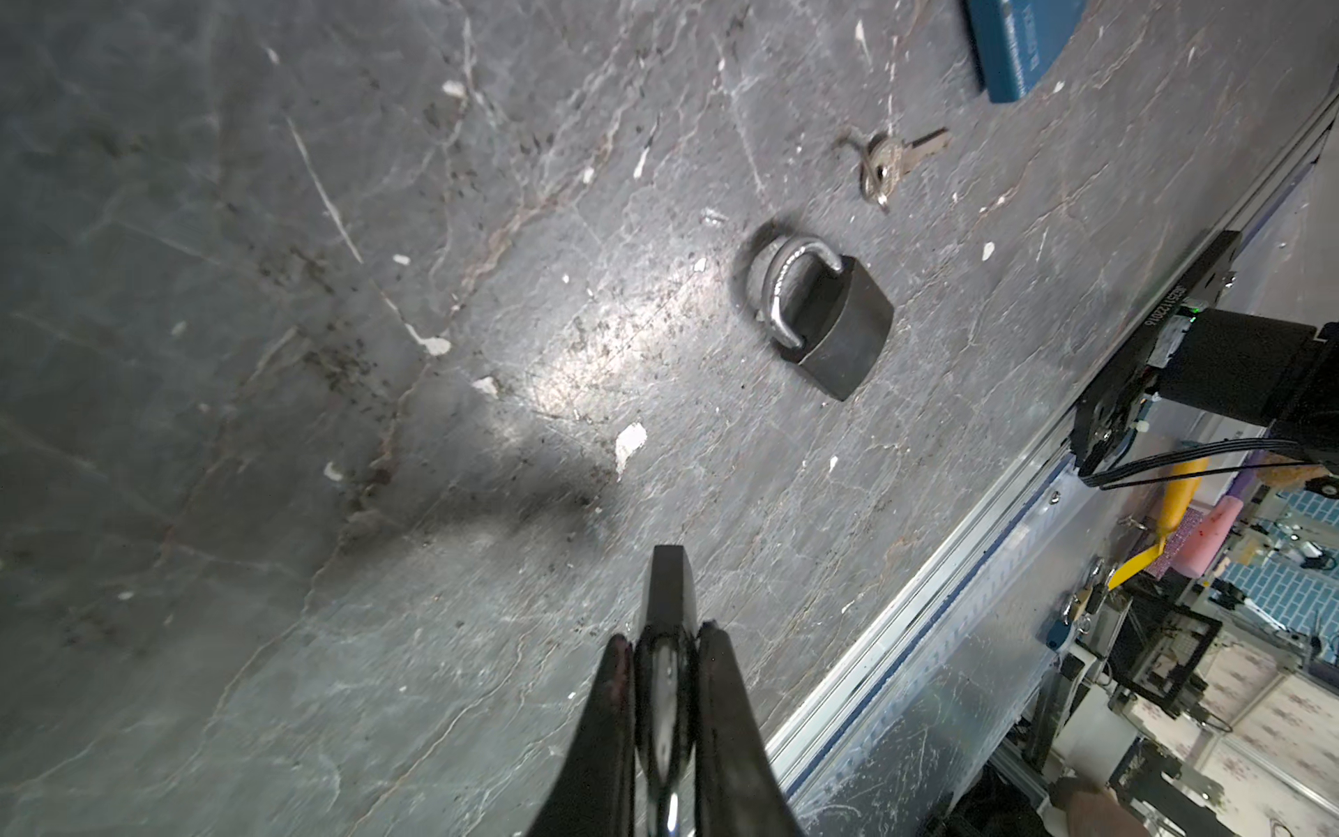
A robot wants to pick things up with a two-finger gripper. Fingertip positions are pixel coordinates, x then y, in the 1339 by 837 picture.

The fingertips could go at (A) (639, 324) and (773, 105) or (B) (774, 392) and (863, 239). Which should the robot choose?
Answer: B

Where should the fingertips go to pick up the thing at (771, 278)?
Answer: [[760, 396], [863, 220]]

